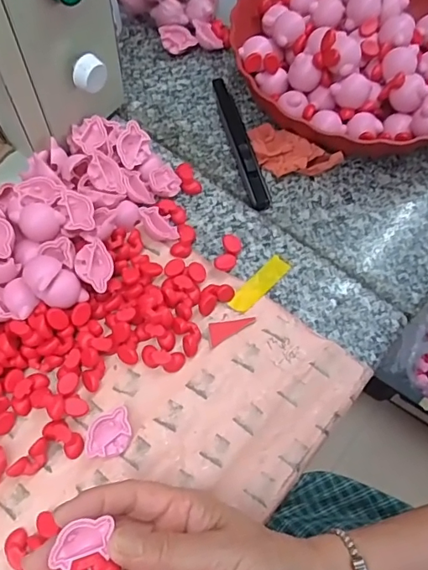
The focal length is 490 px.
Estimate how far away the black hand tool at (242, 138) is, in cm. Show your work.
Opposite edges: (216, 78), (264, 210)
Physical size parallel to the image plane ≈ 12.8 cm
Apparent size = √((264 − 216)² + (210 − 78)²) = 140 px
Distance = focal length × physical size / apparent size = 490 × 12.8 / 140 = 44.8 cm
